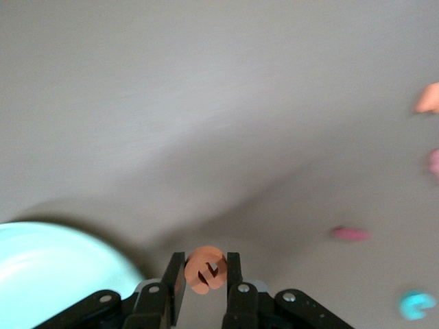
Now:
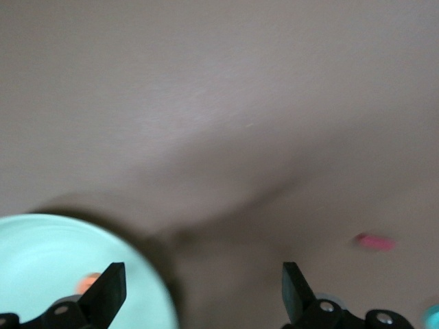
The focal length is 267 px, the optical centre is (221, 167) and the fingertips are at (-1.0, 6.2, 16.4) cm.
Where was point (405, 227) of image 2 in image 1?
[378, 218]
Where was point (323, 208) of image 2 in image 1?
[303, 204]
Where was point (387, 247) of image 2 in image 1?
[362, 238]
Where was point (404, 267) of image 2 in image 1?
[378, 256]
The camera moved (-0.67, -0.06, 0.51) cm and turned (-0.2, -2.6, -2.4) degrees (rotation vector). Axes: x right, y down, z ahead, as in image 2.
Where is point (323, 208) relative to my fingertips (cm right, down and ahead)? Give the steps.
Same point in image 1: (303, 204)
Lens distortion: small
Without the rotation = (303, 204) rotated by (0.2, 2.6, 2.4) degrees = (315, 207)
Disparity in x = 315 - 323 = -8 px, too small to triangulate
Depth ~ 22.3 cm
Right of the camera = (x - centre x) * depth / focal length = (323 - 221) * 22.3 / 267 = 8.5 cm
Down from the camera = (y - centre y) * depth / focal length = (208 - 167) * 22.3 / 267 = 3.4 cm
Offset = (right, down, depth) - fingertips = (8.5, 3.4, 22.3) - (-1.0, 6.2, 16.4) = (9.5, -2.8, 5.9) cm
Is that point where the fingertips would close? no
